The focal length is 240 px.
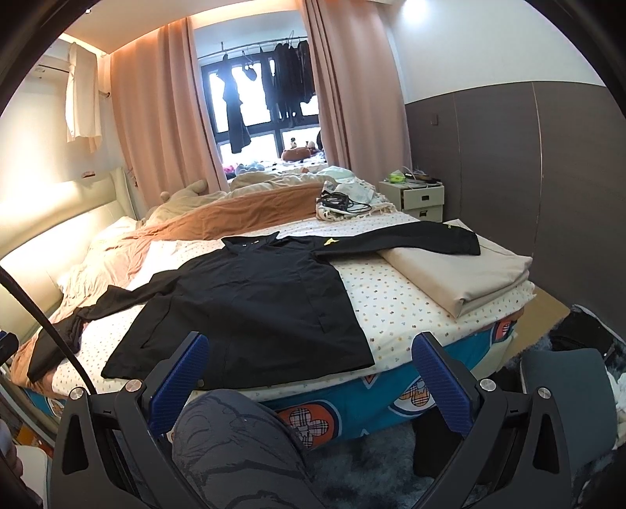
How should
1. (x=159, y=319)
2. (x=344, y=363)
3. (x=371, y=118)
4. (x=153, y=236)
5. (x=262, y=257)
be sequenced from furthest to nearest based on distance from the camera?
(x=371, y=118) > (x=153, y=236) > (x=262, y=257) > (x=159, y=319) > (x=344, y=363)

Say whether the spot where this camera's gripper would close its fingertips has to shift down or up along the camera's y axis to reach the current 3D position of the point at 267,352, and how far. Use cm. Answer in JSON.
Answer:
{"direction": "down", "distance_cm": 13.1}

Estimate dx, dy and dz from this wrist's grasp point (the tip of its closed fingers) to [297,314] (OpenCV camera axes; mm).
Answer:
(-25, 69, 390)

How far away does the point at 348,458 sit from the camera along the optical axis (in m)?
0.56

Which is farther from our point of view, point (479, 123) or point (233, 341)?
point (479, 123)

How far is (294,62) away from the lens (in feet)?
6.09

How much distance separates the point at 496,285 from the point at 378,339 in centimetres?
32.7

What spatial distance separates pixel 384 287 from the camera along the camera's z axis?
575 mm

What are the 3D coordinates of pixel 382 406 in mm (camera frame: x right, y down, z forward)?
(175, 332, 480)

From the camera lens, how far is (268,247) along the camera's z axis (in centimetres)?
87.5

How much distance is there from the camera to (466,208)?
1614 mm

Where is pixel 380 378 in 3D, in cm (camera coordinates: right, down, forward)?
(14.8, 23.0, 44.2)

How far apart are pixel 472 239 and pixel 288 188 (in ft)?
3.15

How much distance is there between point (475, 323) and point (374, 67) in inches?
85.65

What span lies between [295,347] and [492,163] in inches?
68.16

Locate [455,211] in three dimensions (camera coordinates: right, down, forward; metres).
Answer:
(1.254, -0.459, 1.757)

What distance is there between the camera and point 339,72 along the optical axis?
1499 mm

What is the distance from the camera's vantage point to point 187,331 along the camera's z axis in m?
0.50

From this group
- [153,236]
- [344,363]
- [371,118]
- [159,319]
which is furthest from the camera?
[371,118]

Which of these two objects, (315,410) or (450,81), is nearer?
(315,410)

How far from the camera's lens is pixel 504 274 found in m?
0.47

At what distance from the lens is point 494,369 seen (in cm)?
57.8

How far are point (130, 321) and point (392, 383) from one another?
72.8 centimetres

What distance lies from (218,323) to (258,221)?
31.86 inches

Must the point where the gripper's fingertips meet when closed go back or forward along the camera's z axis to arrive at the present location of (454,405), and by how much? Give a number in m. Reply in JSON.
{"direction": "back", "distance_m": 0.057}

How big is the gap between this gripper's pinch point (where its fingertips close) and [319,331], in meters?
0.34

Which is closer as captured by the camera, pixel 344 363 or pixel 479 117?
pixel 344 363
